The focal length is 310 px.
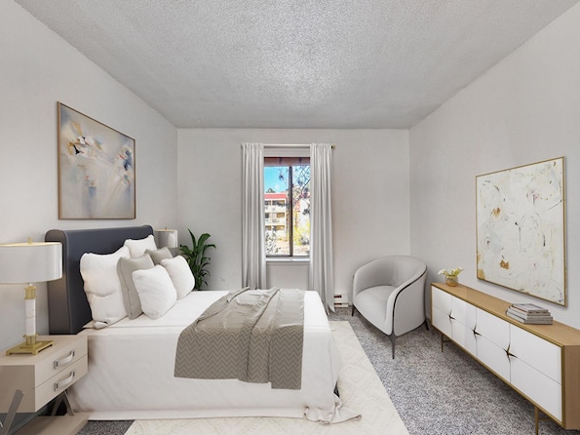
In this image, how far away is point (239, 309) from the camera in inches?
112

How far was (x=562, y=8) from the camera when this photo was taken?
2.05 metres

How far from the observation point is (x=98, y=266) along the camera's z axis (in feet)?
7.96

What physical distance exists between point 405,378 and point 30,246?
2.98 meters

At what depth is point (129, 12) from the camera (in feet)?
6.97

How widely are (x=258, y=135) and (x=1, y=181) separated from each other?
3.39m

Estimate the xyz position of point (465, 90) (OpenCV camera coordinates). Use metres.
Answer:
(1.89, -1.37, 3.34)

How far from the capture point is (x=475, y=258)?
3200mm

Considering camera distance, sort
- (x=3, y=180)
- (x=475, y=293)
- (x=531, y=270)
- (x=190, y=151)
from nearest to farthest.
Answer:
(x=3, y=180)
(x=531, y=270)
(x=475, y=293)
(x=190, y=151)

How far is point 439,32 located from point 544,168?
4.18ft

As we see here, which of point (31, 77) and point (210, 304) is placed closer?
point (31, 77)

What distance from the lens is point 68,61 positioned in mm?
2518

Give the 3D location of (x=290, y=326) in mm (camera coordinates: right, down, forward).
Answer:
(1, 824, 2382)

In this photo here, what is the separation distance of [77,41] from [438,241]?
425 cm

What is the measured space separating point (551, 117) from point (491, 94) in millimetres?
785

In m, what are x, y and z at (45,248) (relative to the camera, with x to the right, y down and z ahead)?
(-1.41, 0.18, 1.82)

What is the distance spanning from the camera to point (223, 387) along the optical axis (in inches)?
90.1

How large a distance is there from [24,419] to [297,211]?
3.85 metres

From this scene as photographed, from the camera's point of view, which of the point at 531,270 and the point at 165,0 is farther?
the point at 531,270

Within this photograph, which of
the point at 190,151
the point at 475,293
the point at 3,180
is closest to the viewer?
the point at 3,180

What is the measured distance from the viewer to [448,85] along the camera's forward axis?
329 cm

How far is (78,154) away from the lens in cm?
261

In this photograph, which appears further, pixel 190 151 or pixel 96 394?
pixel 190 151
